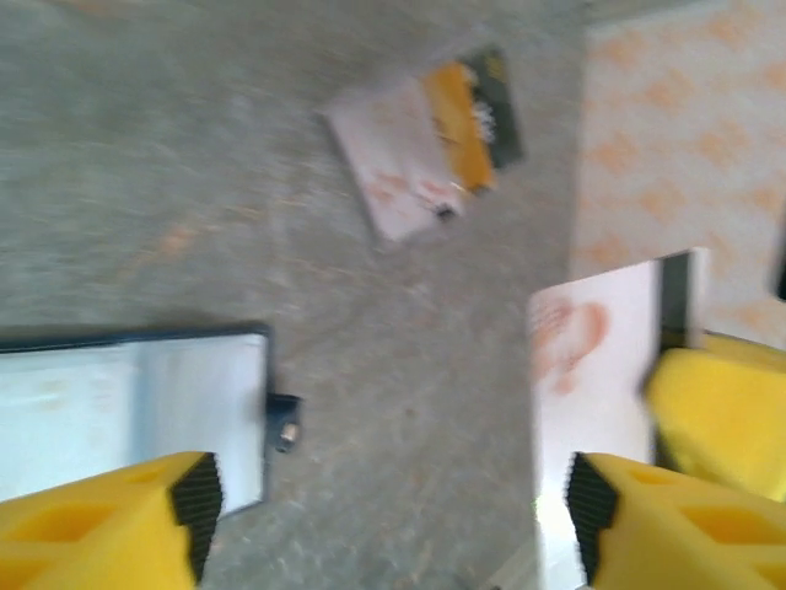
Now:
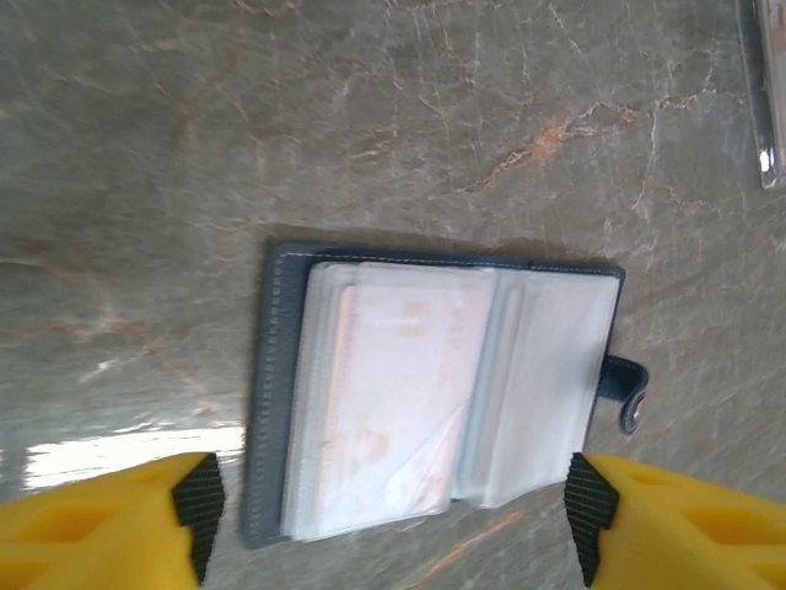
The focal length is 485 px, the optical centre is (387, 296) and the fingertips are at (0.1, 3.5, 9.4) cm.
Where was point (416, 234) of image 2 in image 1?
[53, 323]
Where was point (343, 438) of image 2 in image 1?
out of view
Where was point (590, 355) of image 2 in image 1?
[248, 398]
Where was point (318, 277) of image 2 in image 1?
out of view
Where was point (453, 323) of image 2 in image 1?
[97, 392]
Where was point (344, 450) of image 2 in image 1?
out of view
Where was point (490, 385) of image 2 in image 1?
[148, 437]
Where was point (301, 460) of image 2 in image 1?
out of view
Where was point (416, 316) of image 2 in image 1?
[54, 392]
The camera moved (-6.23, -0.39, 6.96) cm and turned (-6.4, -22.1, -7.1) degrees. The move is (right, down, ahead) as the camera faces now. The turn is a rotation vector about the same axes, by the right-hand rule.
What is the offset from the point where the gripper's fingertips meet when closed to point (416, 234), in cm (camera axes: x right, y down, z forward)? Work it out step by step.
Match in image 1: (53, 323)
Lens distortion: small
Without the rotation = (53, 323) rotated by (6.4, 22.1, 7.1) degrees = (281, 244)
Disparity in x = 281 − 416 = -135 px
Pixels from centre = 281 − 387 = -106 px
Depth = (focal length × move right − pixels from centre × move ahead) ÷ disparity = (485 × (-6.23) − (-106) × 6.96) ÷ (-135) = (-3021.55 − (-737.76)) ÷ (-135) = -2283.79 ÷ (-135) = 16.9 cm
Right of the camera = (x − centre x) × depth ÷ focal length = (416 − 387) × 16.9 ÷ 485 = 1.0 cm
Down from the camera = (y − centre y) × depth ÷ focal length = (234 − 296) × 16.9 ÷ 485 = -2.2 cm
From the fingertips = (right, down, depth) − fingertips = (1.0, -2.2, 16.9) − (0.1, 3.5, 9.4) = (0.9, -5.7, 7.5) cm
Between the fingers? no
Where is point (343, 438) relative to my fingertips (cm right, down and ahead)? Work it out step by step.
Match in image 1: out of view, so can't triangulate
Depth by eye ≈ 15.7 cm
Right of the camera = (x − centre x) × depth ÷ focal length = (343 − 387) × 15.7 ÷ 485 = -1.4 cm
Down from the camera = (y − centre y) × depth ÷ focal length = (438 − 296) × 15.7 ÷ 485 = 4.6 cm
From the fingertips = (right, down, depth) − fingertips = (-1.4, 4.6, 15.7) − (0.1, 3.5, 9.4) = (-1.5, 1.1, 6.3) cm
Between the fingers? no
